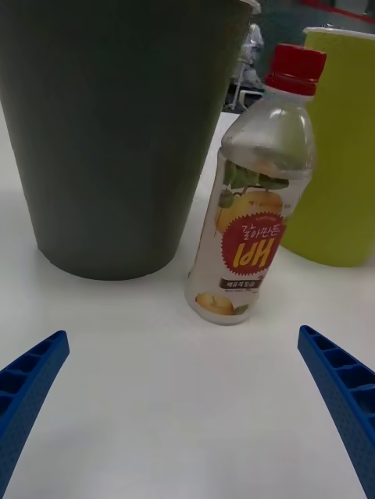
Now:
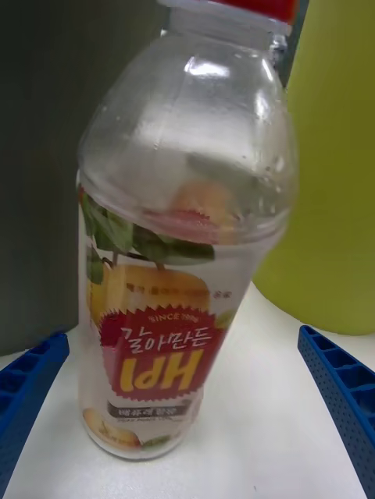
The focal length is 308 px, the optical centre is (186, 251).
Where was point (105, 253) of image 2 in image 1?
[237, 190]
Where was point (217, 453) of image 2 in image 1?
[270, 322]
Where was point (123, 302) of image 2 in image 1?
[246, 211]
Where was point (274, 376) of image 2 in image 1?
[295, 288]
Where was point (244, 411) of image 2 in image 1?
[281, 304]
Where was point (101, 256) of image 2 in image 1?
[233, 192]
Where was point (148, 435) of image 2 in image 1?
[237, 303]
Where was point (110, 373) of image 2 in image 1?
[227, 257]
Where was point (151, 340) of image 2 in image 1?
[254, 231]
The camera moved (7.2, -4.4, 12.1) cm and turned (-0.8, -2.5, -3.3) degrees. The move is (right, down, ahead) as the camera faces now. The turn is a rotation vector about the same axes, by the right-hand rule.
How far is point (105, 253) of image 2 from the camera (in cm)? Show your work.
In image 1: (237, 190)
Lens distortion: small
Without the rotation = (237, 190) rotated by (0.8, 2.5, 3.3) degrees = (255, 188)
Shift in x = 255 − 105 = 150 px
Pixels from centre = 255 − 186 = 69 px
Depth = (focal length × move right − pixels from centre × move ahead) / shift = (308 × 7.2 − 69 × 12.1) / 150 = (2217.6 − 834.9) / 150 = 1382.7 / 150 = 9.2 cm
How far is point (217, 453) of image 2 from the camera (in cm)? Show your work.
In image 1: (270, 322)
Lens distortion: small
Without the rotation = (270, 322) rotated by (0.8, 2.5, 3.3) degrees = (280, 324)
Shift in y = 324 − 453 = -129 px
Pixels from centre = 324 − 251 = 73 px
Depth = (focal length × move down − pixels from centre × move ahead) / shift = (308 × (-4.4) − 73 × 12.1) / (-129) = (-1355.2 − 883.3) / (-129) = -2238.5 / (-129) = 17.4 cm
